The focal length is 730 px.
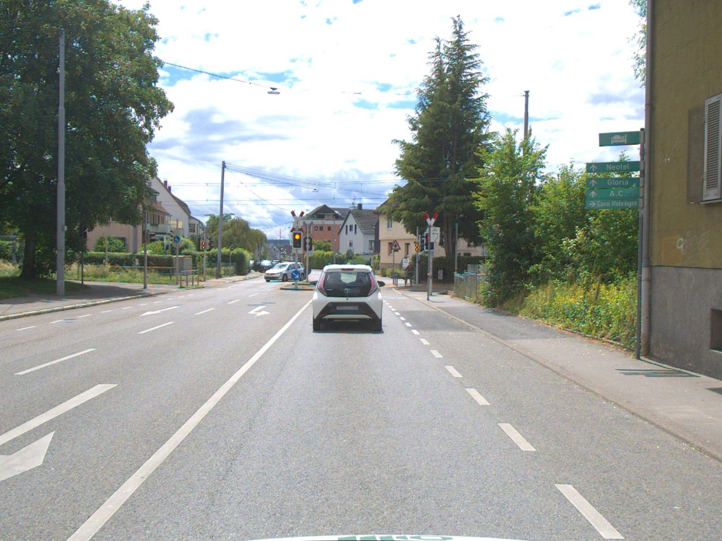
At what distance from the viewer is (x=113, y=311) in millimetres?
23015

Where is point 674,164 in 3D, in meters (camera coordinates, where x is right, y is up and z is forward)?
(4.69, 1.52, 10.91)

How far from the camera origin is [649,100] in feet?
37.3

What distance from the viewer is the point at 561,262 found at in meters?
20.4

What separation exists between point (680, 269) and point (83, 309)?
19.4 m

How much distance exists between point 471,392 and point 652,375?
285 centimetres

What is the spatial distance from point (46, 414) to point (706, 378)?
315 inches

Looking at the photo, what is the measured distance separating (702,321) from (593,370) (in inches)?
62.9

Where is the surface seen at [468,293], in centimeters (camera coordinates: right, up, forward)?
(448, -93, 3044)

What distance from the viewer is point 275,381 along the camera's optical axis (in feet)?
31.2

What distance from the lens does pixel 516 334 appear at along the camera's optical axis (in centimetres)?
1575

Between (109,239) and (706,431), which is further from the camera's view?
(109,239)

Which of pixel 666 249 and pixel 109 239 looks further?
pixel 109 239

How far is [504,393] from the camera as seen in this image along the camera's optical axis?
869 centimetres

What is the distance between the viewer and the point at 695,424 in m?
7.11

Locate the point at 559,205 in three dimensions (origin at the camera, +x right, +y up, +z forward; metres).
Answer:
(5.49, 1.71, 20.20)

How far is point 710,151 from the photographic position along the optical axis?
9.77 m

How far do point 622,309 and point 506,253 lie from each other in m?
11.1

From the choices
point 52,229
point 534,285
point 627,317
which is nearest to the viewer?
point 627,317

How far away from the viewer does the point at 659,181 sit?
1100cm

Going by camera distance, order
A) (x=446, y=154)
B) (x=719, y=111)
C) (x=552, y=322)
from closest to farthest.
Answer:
(x=719, y=111), (x=552, y=322), (x=446, y=154)

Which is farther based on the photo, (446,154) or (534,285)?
(446,154)

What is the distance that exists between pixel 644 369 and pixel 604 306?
16.6 feet
